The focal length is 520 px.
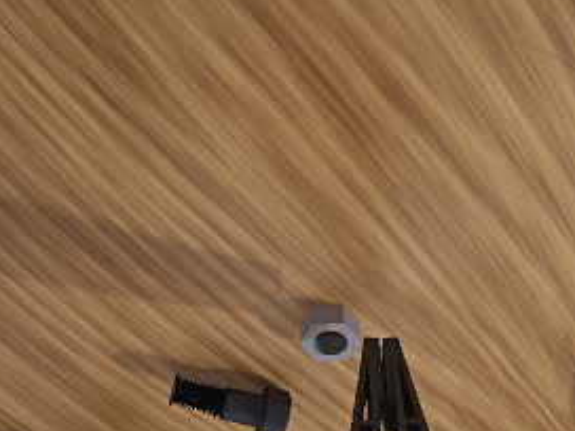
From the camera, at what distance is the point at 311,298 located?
154 mm

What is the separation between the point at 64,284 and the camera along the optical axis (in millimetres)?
158

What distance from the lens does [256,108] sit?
12.5 cm

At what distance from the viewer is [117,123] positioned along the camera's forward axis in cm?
12.9

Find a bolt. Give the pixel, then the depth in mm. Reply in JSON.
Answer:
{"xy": [237, 406], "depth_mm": 163}

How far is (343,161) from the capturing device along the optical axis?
5.16 inches

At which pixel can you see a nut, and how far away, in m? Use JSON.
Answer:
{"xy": [330, 343], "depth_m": 0.159}

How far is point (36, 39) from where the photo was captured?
0.118 meters
